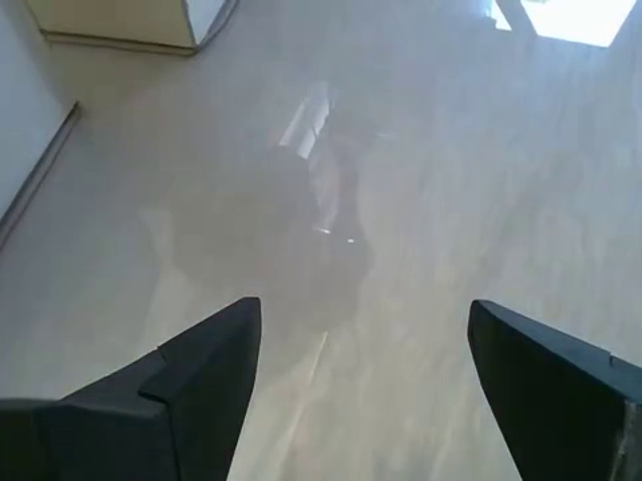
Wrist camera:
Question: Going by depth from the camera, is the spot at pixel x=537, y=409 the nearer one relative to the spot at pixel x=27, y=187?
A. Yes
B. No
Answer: A. Yes

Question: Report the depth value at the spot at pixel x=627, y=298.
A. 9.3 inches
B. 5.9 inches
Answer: A. 9.3 inches

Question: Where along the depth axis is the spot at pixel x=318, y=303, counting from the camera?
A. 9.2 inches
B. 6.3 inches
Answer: A. 9.2 inches

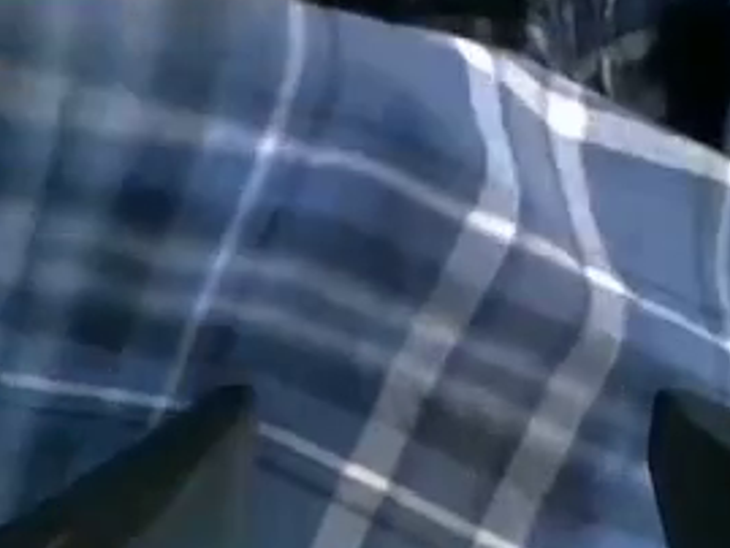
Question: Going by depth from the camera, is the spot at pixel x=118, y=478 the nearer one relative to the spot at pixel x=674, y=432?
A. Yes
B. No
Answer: A. Yes

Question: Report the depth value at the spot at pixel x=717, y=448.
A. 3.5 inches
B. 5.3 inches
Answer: A. 3.5 inches

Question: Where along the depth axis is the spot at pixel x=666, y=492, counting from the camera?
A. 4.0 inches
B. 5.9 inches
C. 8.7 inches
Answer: A. 4.0 inches

